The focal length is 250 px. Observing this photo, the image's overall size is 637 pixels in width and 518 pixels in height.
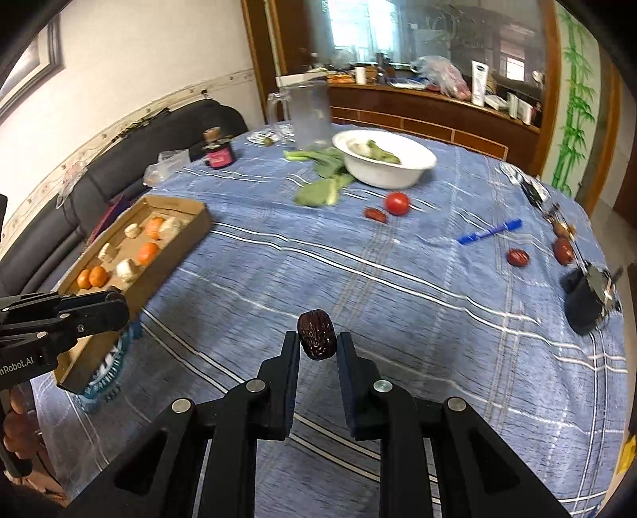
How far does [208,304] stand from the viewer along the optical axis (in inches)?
9.01

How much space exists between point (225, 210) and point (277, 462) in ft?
1.066

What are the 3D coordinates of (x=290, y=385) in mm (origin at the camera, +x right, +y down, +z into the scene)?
(-9, 40, 81)

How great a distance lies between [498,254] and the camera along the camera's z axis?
9.01 inches

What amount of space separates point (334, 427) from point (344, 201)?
0.875 feet

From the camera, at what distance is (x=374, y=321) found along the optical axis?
20.0 cm

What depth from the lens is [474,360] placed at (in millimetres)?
161

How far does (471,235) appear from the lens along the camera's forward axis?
0.246 metres

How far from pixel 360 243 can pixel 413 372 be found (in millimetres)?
146

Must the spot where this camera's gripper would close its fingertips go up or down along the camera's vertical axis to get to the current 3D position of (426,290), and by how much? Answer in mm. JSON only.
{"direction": "up", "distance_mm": 22}

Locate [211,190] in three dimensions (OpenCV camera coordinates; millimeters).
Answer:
(-184, -150, 392)

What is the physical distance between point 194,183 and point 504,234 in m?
0.541

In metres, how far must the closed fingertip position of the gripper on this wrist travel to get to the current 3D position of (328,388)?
0.061

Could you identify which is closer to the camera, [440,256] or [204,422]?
[204,422]

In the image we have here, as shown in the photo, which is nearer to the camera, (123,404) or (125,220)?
(123,404)

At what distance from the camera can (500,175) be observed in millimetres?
338

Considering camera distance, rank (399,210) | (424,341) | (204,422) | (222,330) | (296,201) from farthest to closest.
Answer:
1. (296,201)
2. (399,210)
3. (222,330)
4. (424,341)
5. (204,422)

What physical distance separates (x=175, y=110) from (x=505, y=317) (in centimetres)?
157.3

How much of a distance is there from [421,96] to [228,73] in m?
1.283

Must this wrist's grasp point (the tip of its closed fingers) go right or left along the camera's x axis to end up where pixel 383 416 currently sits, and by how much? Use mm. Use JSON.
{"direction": "right", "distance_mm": 21}

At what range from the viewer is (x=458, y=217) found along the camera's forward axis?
272 mm

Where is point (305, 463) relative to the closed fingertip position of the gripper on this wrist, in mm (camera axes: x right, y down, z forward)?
(-7, 92, 2)

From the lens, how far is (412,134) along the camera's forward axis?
29.28 inches

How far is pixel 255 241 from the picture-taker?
0.929ft

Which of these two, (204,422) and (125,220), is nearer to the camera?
(204,422)

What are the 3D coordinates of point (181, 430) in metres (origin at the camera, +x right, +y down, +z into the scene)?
(-0.039, 0.045, 0.053)

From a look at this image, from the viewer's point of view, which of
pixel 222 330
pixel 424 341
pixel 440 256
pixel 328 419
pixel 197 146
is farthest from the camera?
pixel 197 146
